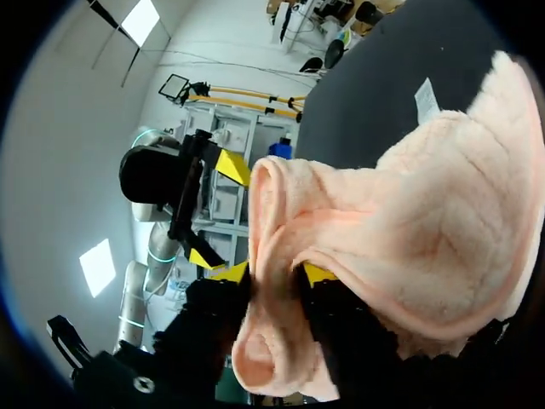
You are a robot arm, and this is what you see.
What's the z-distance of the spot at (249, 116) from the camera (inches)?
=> 65 in.
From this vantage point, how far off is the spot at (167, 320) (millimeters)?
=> 1906 mm.
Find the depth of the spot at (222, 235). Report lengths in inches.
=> 70 in.
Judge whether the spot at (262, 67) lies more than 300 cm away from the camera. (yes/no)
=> No.
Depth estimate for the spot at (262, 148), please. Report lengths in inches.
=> 79 in.
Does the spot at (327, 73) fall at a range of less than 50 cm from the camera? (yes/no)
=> Yes.
